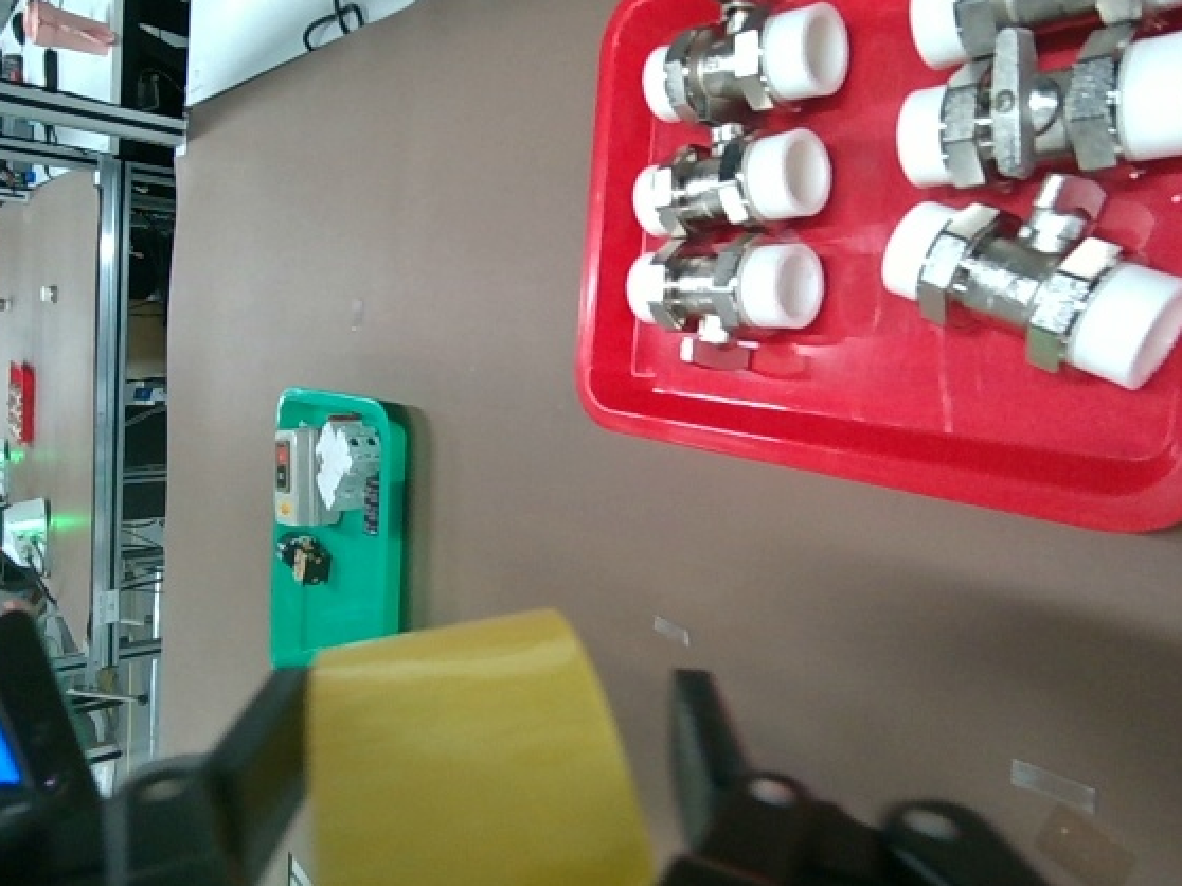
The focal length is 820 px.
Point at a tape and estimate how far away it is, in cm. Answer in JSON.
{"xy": [471, 785], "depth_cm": 12.7}
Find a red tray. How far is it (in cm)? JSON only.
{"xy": [875, 397], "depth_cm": 38.7}
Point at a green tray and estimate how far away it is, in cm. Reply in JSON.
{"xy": [359, 605], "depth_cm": 80.8}
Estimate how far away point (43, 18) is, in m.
1.82
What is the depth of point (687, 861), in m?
0.09
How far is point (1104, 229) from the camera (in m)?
0.31
